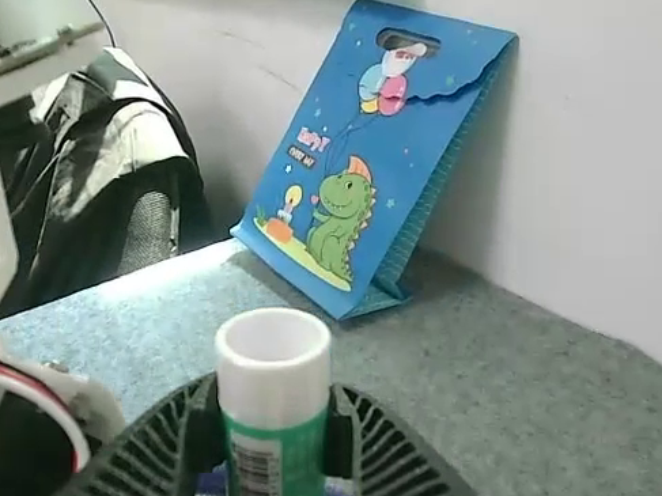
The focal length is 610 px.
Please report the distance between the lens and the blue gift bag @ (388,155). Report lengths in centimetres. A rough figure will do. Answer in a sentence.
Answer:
I'd estimate 51 cm.
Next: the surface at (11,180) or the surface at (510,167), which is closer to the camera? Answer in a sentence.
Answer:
Pretty sure it's the surface at (510,167).
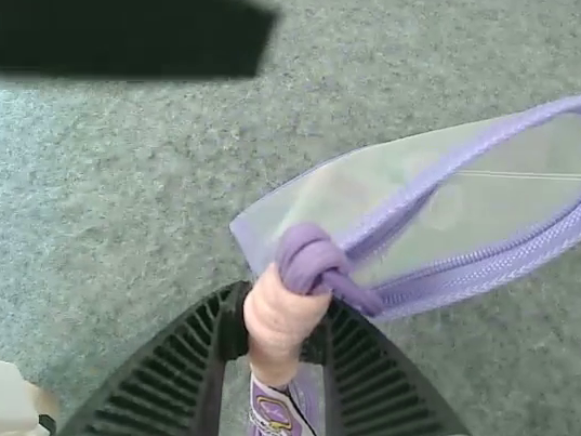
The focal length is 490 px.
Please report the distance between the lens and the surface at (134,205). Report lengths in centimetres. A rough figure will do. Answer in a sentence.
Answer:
I'd estimate 35 cm.
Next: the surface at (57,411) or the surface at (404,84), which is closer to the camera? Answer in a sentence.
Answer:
Pretty sure it's the surface at (57,411).
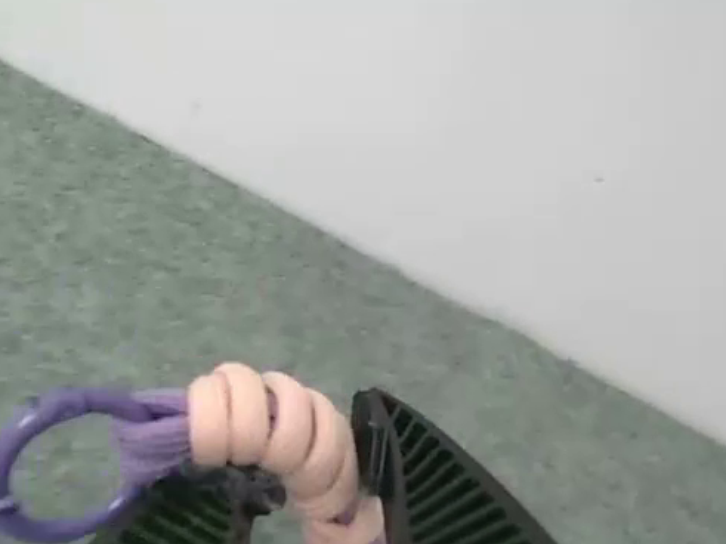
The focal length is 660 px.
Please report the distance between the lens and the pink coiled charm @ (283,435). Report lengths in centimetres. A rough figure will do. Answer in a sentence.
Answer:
I'd estimate 10 cm.
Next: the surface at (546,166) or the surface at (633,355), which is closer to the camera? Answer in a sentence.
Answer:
Pretty sure it's the surface at (546,166).
